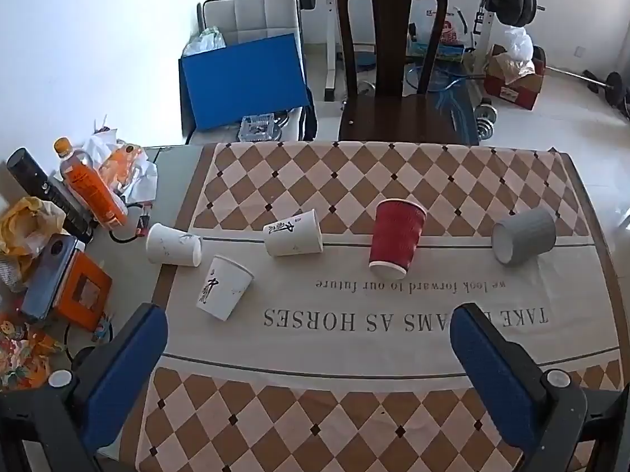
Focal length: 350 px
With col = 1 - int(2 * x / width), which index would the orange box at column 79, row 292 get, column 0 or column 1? column 1
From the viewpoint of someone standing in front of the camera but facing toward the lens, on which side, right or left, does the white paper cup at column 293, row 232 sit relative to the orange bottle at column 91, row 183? left
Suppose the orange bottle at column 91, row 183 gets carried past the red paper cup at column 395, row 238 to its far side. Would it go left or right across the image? right
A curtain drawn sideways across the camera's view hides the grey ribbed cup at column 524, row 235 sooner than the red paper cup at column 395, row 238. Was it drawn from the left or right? right
